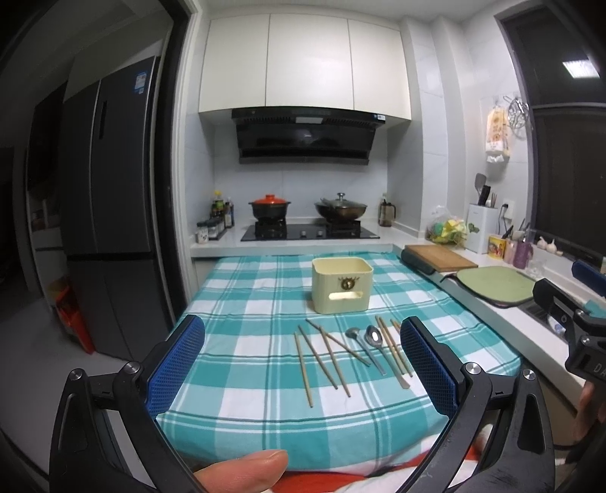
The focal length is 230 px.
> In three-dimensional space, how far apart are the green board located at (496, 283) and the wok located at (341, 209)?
867 mm
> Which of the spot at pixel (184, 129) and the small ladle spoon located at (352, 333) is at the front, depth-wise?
the small ladle spoon located at (352, 333)
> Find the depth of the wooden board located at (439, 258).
828 mm
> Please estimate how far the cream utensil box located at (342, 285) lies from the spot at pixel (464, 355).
370 mm
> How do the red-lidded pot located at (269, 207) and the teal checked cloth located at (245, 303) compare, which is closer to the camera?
the teal checked cloth
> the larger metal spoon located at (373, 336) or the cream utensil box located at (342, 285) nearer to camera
the larger metal spoon
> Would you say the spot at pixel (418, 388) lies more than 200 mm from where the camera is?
yes
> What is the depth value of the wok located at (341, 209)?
1248 mm
